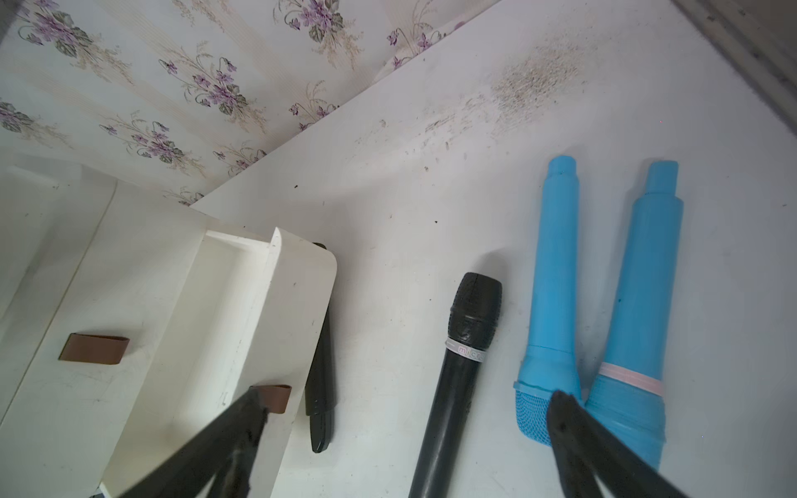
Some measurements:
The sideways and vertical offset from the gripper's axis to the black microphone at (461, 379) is 53 mm to the right and 124 mm down.
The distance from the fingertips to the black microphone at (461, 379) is 177 mm.
